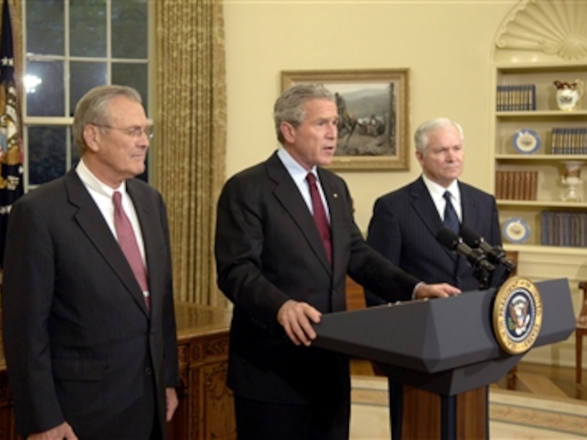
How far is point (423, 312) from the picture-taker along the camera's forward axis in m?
1.59

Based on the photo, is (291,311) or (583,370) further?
(583,370)

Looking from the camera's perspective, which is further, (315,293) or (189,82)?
(189,82)

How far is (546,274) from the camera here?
596 cm

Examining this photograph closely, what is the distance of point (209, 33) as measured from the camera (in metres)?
6.58

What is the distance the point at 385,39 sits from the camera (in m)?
6.42

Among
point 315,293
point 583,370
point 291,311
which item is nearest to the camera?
point 291,311

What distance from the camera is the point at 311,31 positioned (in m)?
6.56

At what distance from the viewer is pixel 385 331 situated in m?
1.68

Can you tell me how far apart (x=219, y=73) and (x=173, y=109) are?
504 millimetres

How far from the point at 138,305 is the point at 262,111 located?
481 cm

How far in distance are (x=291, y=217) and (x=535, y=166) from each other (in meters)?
4.60

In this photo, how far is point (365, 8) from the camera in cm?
646

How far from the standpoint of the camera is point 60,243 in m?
1.96

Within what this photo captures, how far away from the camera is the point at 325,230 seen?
2323 millimetres

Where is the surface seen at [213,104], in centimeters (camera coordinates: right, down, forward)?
(-68, -97, 658)

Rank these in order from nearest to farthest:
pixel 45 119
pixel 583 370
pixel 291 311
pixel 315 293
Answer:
pixel 291 311 → pixel 315 293 → pixel 583 370 → pixel 45 119

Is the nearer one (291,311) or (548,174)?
(291,311)

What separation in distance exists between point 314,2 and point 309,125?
458cm

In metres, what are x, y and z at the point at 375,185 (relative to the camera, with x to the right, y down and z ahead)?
(0.69, -0.29, 6.52)

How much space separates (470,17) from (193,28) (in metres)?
2.28

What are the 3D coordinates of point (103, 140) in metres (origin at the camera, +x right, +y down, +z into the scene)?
(-0.50, -0.21, 2.05)

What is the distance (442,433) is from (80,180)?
3.69ft
